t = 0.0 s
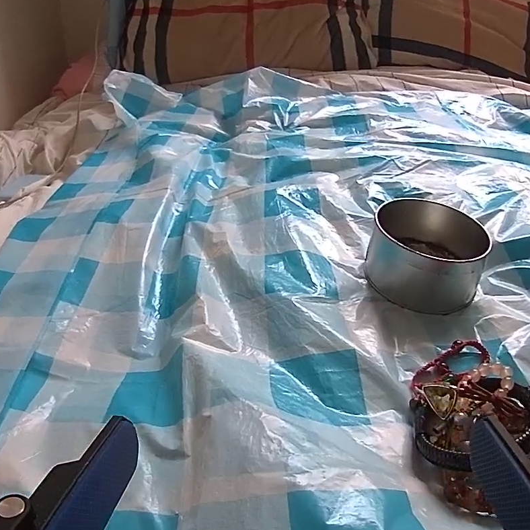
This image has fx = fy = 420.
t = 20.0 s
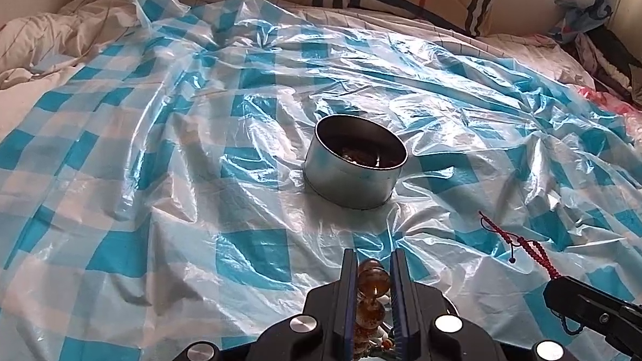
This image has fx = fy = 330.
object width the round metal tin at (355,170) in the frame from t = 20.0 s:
9 cm.
